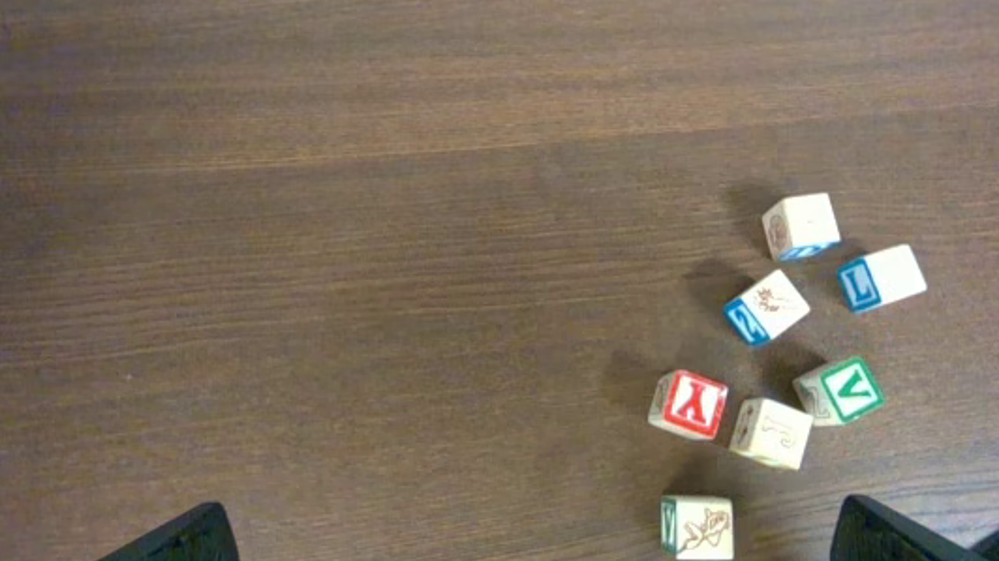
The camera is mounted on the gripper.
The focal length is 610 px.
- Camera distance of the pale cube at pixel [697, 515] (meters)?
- It's about 0.319 m away.
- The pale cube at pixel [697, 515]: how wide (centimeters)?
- 3.7 cm wide.
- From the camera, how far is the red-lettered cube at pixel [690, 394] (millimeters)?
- 331 mm.
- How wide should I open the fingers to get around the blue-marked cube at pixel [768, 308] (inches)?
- Best guess: 1.6 in.
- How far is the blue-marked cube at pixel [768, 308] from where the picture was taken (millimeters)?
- Somewhere near 347 mm.
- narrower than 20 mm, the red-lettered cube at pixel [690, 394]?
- No.
